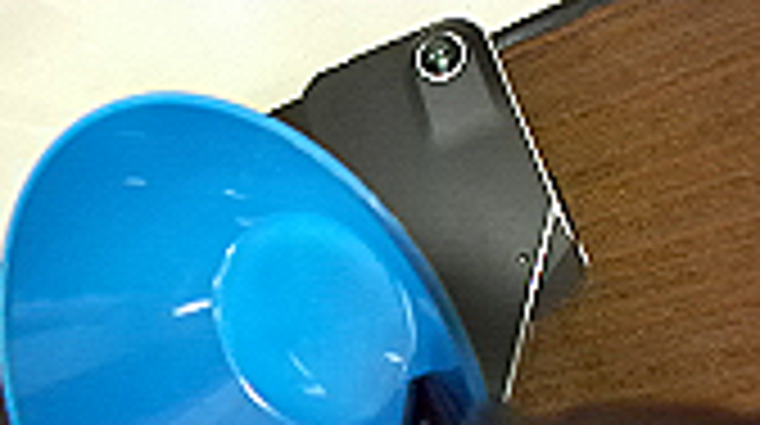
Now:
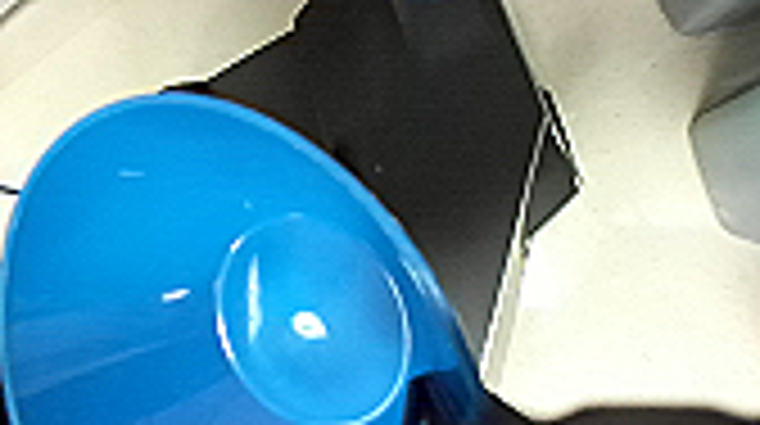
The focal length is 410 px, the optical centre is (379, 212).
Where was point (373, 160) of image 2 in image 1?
hidden
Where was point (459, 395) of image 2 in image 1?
on the gripper
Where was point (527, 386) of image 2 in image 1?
out of view
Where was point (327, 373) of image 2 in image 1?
out of view
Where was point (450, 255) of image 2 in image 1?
hidden
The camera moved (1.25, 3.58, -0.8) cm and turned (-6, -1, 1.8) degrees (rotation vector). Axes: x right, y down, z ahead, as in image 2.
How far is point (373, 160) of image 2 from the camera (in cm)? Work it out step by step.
Match in image 1: hidden, so can't triangulate
Depth by eye ≈ 44.9 cm
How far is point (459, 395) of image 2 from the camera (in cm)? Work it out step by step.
Match in image 1: it moves with the camera, so can't triangulate
Depth by eye ≈ 8.9 cm
